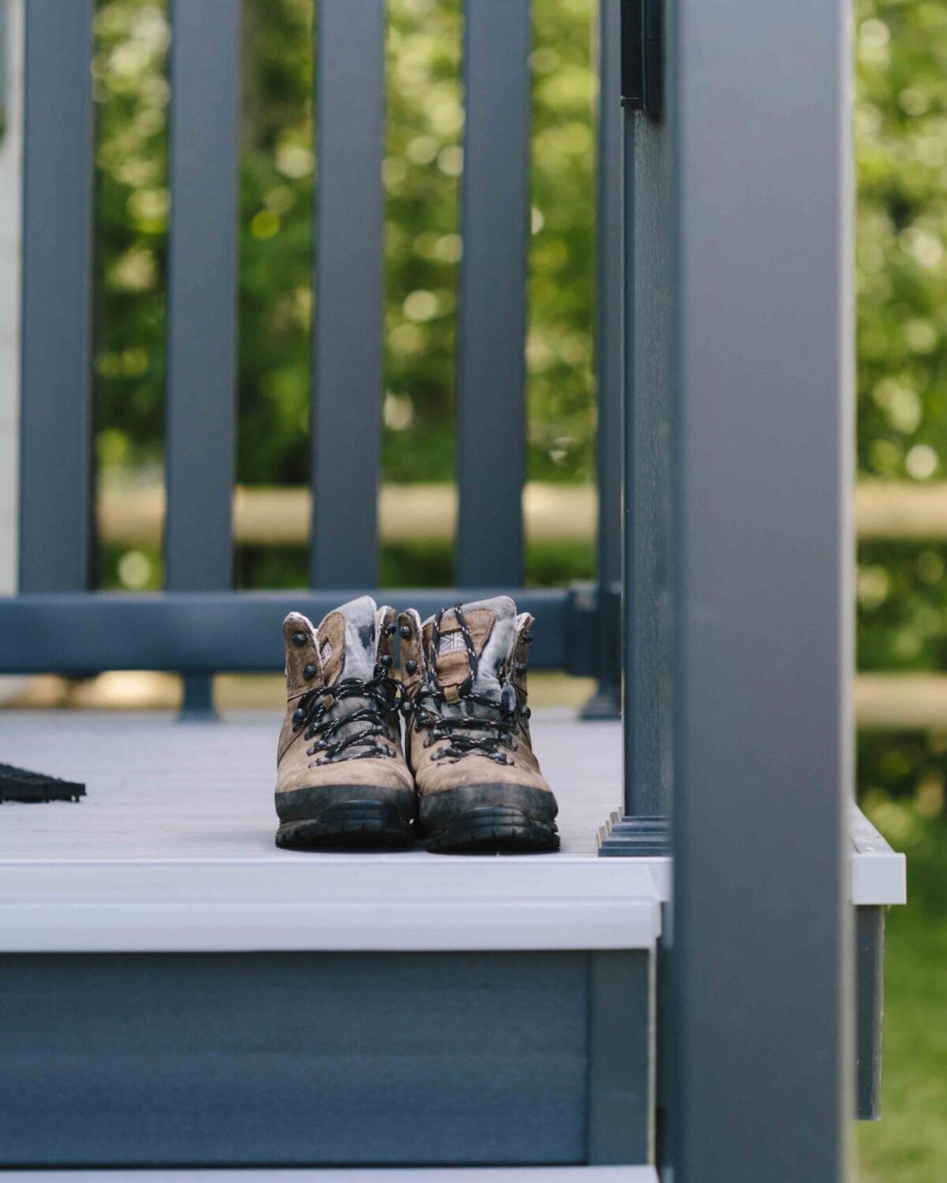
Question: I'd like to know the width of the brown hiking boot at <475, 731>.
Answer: 10 cm

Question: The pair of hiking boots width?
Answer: 21 cm

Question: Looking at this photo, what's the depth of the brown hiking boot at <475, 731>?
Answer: 154 cm

